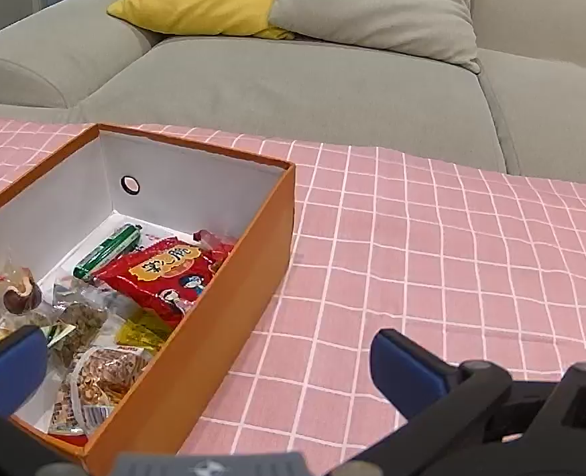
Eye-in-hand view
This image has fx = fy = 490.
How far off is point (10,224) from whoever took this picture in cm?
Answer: 38.6cm.
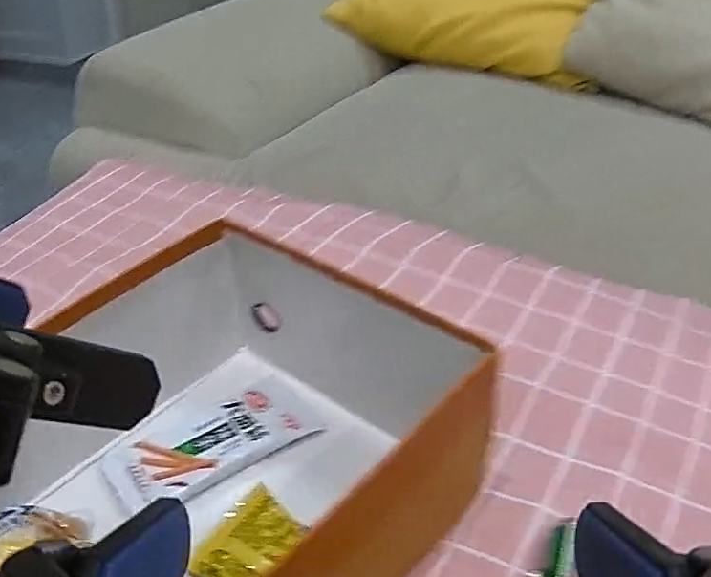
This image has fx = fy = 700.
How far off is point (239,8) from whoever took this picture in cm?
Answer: 104.5cm.
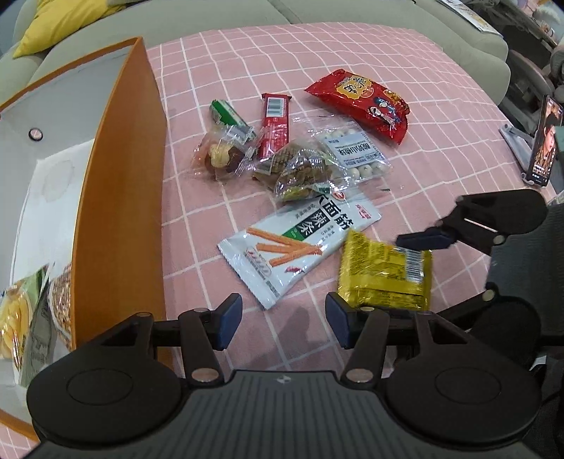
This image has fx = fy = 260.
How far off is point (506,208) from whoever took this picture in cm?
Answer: 12.9cm.
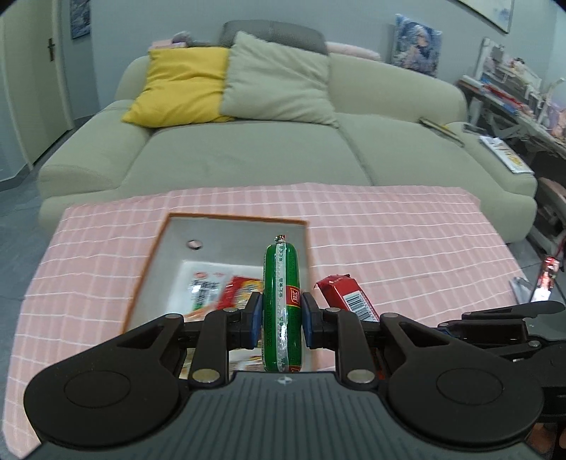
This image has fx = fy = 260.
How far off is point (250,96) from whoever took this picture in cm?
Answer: 83.0cm.
